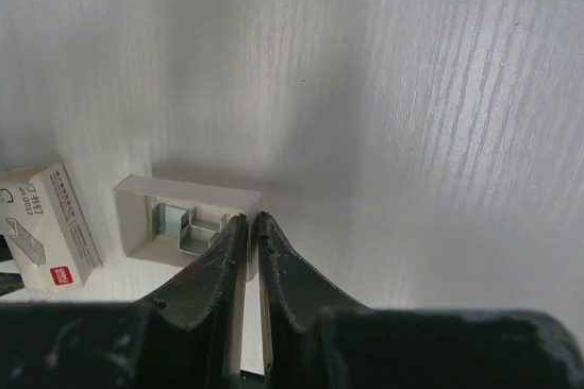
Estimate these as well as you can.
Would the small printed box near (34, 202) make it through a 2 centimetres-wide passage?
nope
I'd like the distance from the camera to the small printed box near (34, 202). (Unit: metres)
0.169 metres
